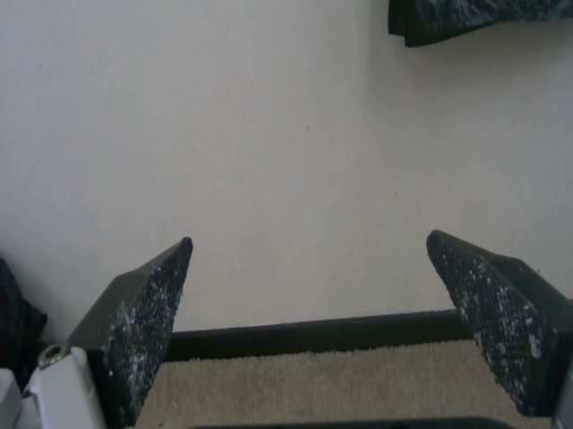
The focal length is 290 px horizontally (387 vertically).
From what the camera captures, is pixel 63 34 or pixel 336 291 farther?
pixel 336 291

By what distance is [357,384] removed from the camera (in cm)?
50.0

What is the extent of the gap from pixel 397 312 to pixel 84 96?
573mm

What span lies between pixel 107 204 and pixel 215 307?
0.225 metres

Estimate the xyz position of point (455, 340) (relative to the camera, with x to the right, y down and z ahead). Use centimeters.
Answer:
(31.5, 17.1, 53.9)

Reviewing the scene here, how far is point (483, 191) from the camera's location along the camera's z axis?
453 mm

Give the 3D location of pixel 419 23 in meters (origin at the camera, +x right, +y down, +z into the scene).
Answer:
(0.157, -0.172, 0.339)

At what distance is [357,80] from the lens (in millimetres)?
398

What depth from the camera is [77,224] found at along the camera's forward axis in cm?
48.6

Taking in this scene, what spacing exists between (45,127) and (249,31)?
0.324 meters

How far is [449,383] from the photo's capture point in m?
0.485

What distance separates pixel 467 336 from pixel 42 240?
30.38 inches

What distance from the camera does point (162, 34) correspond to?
380mm

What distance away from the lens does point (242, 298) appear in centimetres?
53.2

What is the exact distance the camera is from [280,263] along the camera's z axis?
1.656ft

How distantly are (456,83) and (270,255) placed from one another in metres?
0.337

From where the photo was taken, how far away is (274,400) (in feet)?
1.618

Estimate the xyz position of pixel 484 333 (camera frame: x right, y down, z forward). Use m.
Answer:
(0.066, 0.029, 0.096)

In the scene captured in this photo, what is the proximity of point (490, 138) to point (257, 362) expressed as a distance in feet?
1.553
